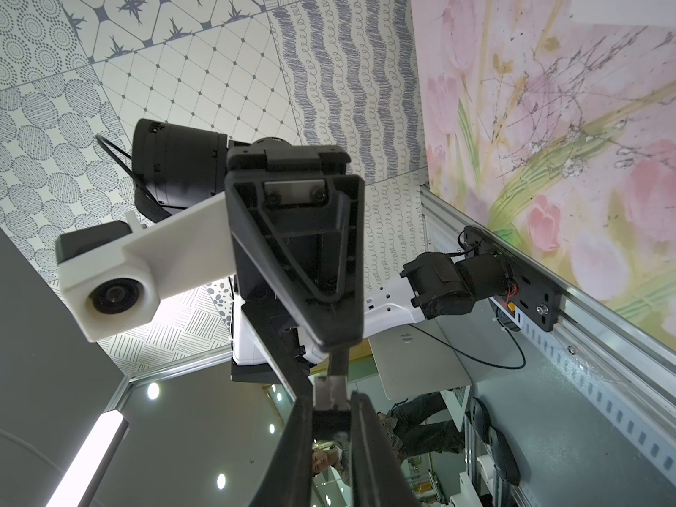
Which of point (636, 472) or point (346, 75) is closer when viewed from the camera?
point (636, 472)

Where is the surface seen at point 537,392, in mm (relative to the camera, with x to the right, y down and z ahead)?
(312, 203, 460)

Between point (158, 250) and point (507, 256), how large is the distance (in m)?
0.444

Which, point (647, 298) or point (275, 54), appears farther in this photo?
point (275, 54)

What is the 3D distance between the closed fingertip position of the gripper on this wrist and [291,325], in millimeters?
74

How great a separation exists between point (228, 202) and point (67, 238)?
79mm

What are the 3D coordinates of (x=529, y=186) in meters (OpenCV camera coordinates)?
(0.234, -0.077, 0.356)

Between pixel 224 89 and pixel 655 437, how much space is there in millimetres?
754

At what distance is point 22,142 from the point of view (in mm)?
519

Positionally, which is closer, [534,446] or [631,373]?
[631,373]

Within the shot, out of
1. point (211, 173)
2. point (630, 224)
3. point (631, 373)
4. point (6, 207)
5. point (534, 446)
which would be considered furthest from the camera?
point (6, 207)

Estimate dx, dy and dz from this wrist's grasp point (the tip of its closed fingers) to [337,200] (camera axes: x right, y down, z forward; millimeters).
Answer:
(2, -72, 36)

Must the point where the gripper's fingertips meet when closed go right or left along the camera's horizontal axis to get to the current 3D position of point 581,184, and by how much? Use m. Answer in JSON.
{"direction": "right", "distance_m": 0.243}

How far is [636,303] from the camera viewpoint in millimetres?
270

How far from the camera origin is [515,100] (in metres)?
0.339

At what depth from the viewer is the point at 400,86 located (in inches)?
23.75

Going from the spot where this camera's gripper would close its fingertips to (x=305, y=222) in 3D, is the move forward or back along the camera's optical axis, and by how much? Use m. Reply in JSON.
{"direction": "forward", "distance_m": 0.034}

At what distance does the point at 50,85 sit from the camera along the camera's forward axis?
49.3cm

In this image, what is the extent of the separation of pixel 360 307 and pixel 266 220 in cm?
5.0

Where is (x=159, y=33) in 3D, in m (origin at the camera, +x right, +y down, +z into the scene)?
(-0.322, -0.371, 0.493)

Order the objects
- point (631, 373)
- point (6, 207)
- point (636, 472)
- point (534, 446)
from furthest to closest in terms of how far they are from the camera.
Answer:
point (6, 207) → point (534, 446) → point (636, 472) → point (631, 373)

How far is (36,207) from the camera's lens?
22.46 inches

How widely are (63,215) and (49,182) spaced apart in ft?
0.218

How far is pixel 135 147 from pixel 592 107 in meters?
0.369

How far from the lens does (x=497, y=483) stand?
66.9cm

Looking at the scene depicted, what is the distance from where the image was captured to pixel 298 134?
1.990ft

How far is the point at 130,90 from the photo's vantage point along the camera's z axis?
1.703ft
